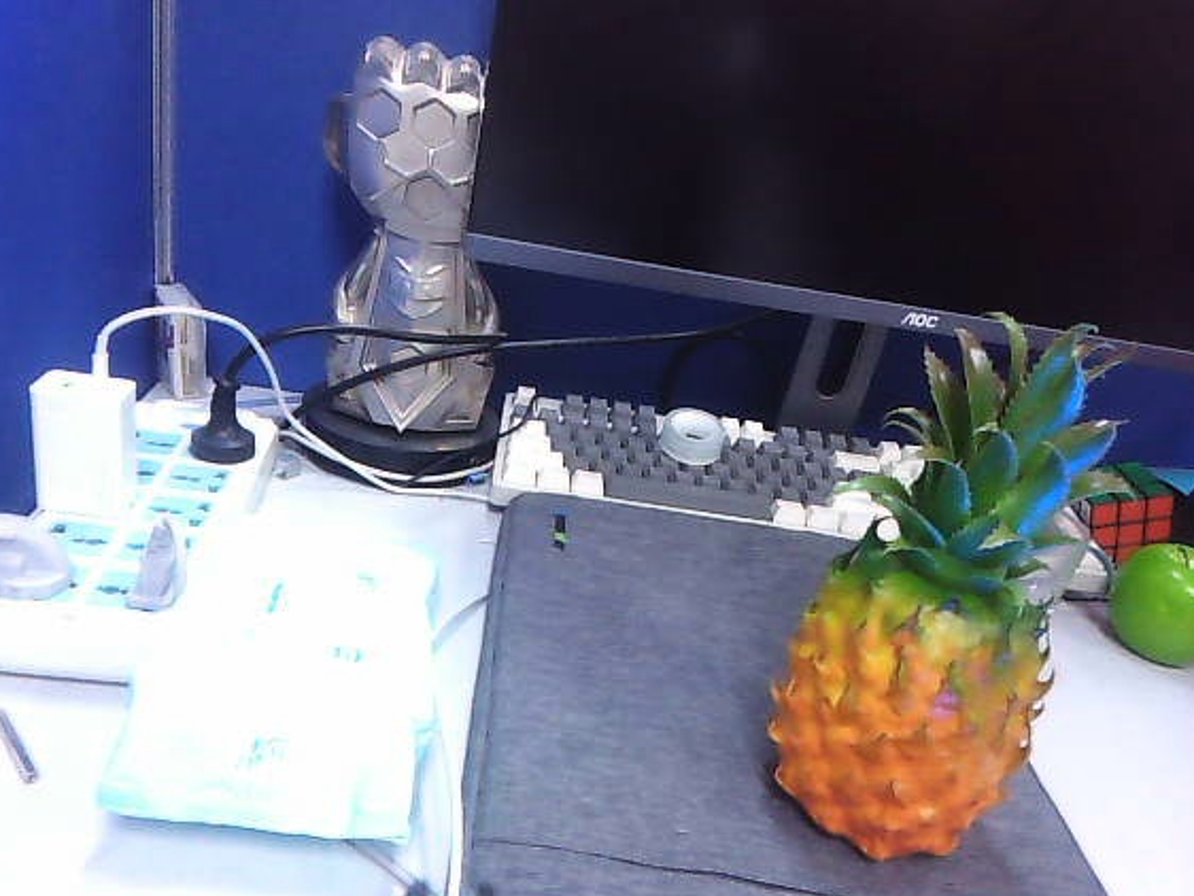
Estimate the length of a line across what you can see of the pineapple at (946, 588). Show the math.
Actual size ~ 20.5 cm
Opposite edges: (857, 845), (1027, 360)
Size in pixels = sqrt((1027 - 857)**2 + (845 - 360)**2) = 514 px
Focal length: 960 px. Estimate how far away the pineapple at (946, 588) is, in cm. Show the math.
Distance from the camera = focal length * actual size / size in pixels = 960 * 20.5 / 514 = 38.3 cm
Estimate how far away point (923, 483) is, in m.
0.378
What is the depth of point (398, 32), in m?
0.680
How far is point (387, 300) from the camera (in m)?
0.662
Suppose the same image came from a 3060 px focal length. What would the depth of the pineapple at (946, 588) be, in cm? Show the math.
Distance from the camera = focal length * actual size / size in pixels = 3060 * 20.5 / 514 = 122.0 cm
